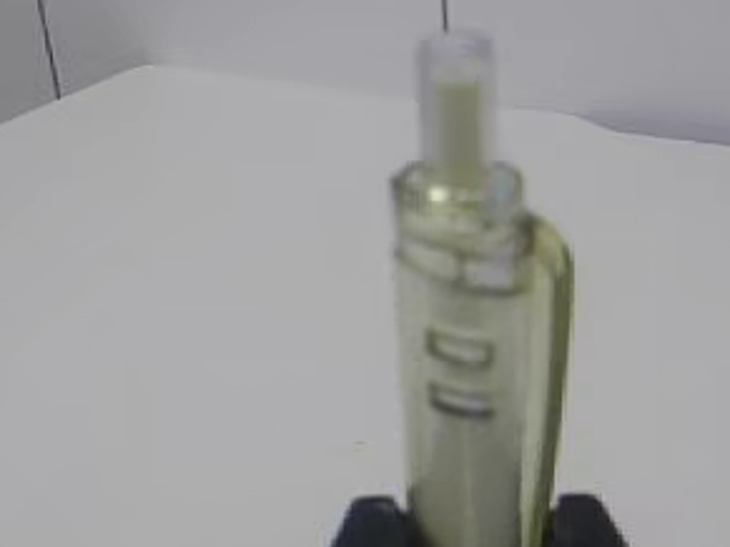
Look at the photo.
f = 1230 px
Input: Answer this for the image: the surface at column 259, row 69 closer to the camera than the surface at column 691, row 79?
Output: nope
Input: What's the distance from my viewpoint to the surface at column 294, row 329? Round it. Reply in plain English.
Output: Relative to the camera, the surface at column 294, row 329 sits at a depth of 0.65 meters.
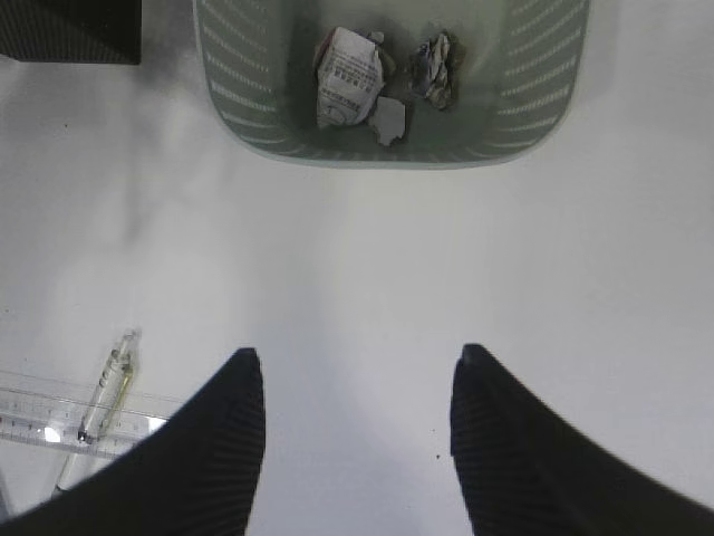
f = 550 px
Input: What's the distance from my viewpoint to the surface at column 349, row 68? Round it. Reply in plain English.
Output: Relative to the camera, the surface at column 349, row 68 sits at a depth of 0.28 meters.
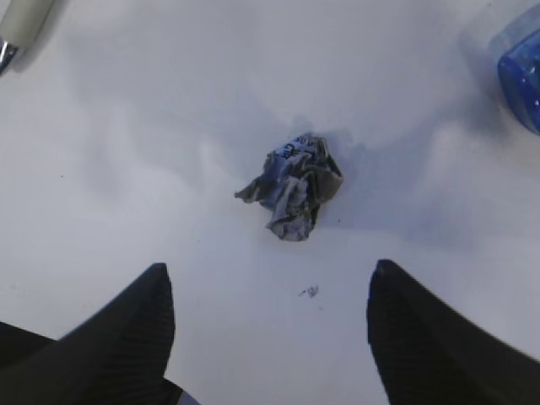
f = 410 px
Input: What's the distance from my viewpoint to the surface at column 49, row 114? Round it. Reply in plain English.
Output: Relative to the camera, the surface at column 49, row 114 sits at a depth of 0.17 meters.
